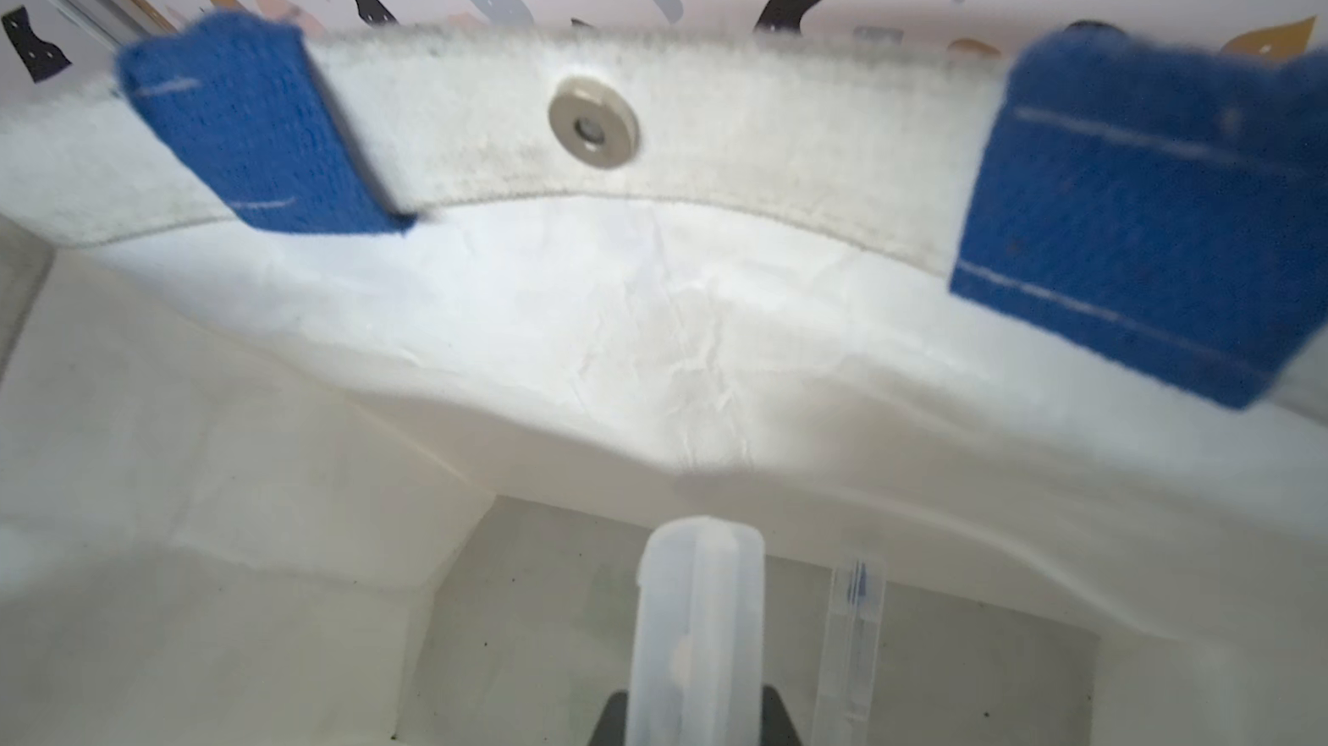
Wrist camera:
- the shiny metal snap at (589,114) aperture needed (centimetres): 1.5
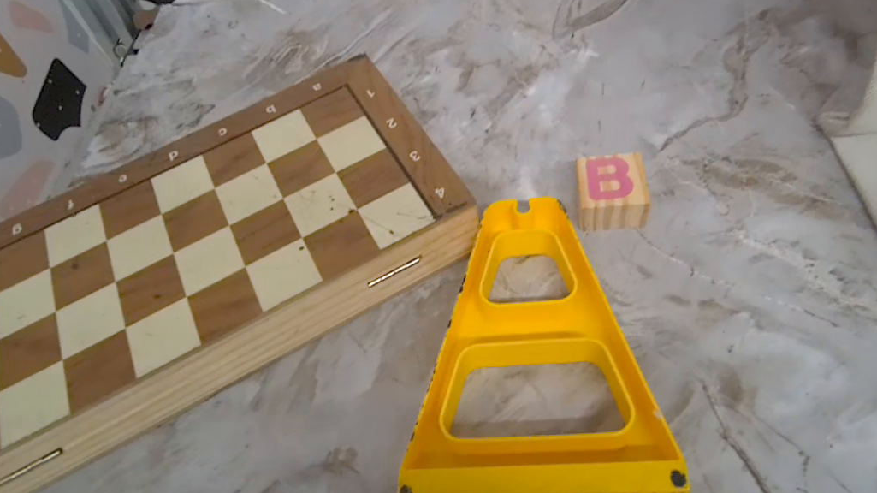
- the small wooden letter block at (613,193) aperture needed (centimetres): 3.1
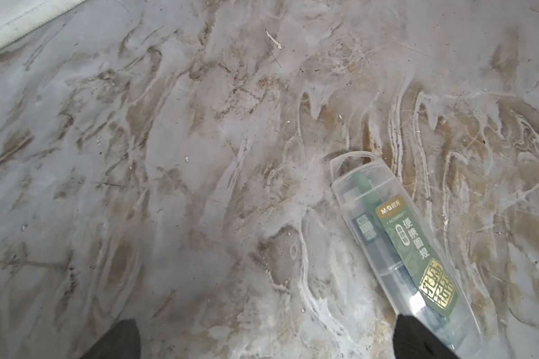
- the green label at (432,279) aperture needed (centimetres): 2.2
